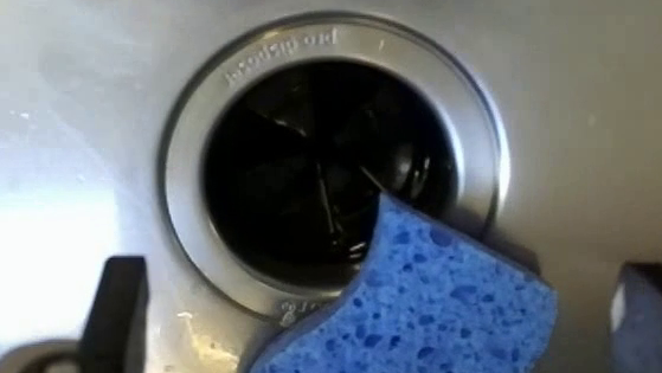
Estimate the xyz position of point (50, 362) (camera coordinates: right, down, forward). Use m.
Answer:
(-0.037, 0.023, 0.111)

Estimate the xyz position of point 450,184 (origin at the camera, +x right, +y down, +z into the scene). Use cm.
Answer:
(4.1, -0.1, 31.4)

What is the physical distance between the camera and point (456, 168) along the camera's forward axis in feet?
1.015

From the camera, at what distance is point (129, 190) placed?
30.0 cm

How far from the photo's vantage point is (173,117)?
294 mm

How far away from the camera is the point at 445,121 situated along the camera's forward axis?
0.990 ft

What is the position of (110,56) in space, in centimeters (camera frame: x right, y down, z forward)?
(-7.3, -4.3, 28.1)

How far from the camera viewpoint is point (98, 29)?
0.908 ft

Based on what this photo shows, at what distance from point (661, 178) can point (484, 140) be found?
2.39 inches

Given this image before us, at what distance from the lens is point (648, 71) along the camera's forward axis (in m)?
0.298

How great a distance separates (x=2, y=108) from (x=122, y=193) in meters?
0.050

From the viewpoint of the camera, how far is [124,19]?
276mm

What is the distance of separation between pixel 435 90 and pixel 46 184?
0.450 ft

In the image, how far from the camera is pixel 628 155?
30.9 cm

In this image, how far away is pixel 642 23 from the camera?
29.2 centimetres

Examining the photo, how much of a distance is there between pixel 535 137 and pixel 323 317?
3.75 inches

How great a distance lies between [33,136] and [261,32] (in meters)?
0.086
